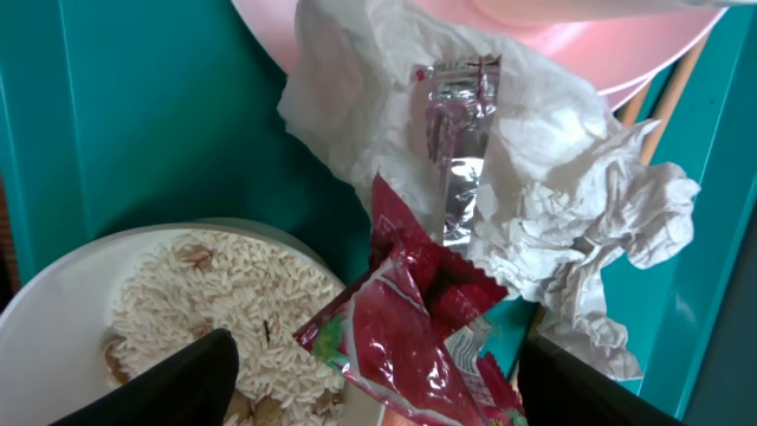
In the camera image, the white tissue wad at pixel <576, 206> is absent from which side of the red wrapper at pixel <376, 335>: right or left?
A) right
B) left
B
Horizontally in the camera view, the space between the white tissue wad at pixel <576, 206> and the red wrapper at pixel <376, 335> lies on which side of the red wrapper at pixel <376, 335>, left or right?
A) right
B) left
A
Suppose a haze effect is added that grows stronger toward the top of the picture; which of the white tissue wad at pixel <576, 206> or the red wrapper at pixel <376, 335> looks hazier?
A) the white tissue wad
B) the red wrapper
A
